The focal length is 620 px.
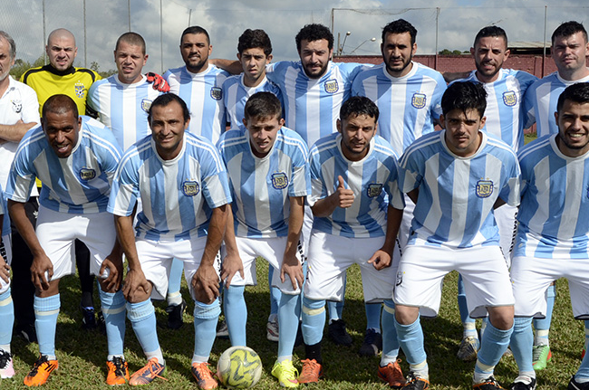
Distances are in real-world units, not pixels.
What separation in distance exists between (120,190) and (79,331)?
5.48 ft

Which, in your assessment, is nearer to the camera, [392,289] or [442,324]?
[392,289]

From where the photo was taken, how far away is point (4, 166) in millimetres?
4231

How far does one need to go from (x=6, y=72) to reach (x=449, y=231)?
320cm

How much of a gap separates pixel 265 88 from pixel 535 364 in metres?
2.66

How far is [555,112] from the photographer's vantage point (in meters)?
3.93

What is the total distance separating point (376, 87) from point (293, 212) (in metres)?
1.29

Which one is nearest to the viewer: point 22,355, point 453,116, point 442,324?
point 453,116

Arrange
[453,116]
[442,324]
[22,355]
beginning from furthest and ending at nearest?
[442,324] > [22,355] > [453,116]

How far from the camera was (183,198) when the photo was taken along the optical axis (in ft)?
12.2

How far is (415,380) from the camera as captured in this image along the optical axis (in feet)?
12.1

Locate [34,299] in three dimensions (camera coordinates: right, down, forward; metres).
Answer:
(-1.66, 0.67, 3.84)

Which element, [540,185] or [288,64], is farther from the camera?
[288,64]

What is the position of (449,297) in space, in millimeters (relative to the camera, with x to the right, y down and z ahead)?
(1401, 928, 5734)

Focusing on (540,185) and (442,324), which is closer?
(540,185)

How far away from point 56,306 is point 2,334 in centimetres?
41

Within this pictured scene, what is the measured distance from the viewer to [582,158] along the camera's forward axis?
11.9ft

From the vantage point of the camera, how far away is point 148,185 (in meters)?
3.64

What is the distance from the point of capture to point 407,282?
12.0 ft

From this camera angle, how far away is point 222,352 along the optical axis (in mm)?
4267

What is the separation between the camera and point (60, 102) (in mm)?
3465

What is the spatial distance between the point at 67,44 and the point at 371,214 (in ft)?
8.86

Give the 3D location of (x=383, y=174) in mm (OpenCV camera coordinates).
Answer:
(544, -128, 3864)
